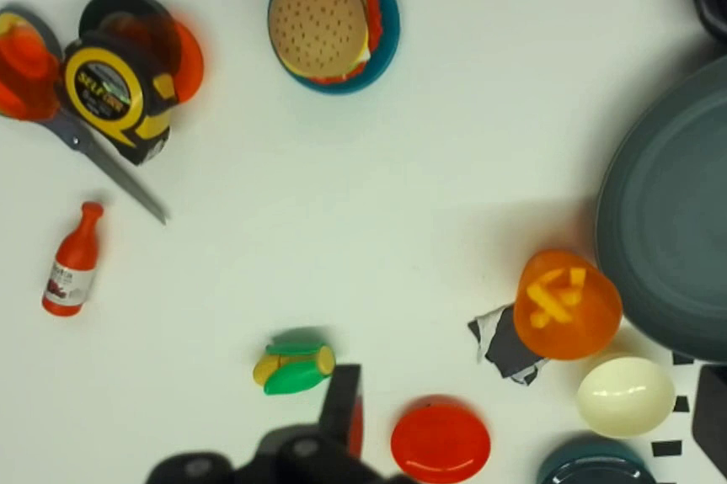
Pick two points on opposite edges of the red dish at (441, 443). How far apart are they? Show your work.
True size ≈ 9.9 cm
Opposite edges: (396, 419), (485, 463)
Apparent size = √((485 - 396)² + (463 - 419)²) = 99 px
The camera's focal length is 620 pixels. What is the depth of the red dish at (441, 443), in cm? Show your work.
Depth = focal length × true size / apparent size = 620 × 9.9 / 99 = 62.0 cm
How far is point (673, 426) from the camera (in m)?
0.585
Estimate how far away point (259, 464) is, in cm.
11.7
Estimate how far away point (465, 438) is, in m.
0.602
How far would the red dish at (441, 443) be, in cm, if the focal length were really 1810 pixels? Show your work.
Depth = focal length × true size / apparent size = 1810 × 9.9 / 99 = 181.0 cm
